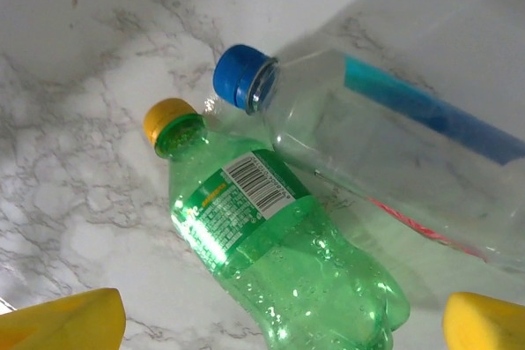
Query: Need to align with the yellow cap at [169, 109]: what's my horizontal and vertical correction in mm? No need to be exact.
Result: left by 61 mm, up by 27 mm
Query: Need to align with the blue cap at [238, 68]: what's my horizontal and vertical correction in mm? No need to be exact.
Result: left by 22 mm, up by 49 mm
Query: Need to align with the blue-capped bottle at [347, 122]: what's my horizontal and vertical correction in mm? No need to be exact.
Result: right by 29 mm, up by 26 mm
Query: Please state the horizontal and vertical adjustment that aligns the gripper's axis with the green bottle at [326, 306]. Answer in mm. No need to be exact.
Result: right by 17 mm, down by 32 mm
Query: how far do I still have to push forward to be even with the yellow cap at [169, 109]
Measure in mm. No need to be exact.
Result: 110 mm
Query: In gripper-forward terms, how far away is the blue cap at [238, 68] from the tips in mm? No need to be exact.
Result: 101 mm
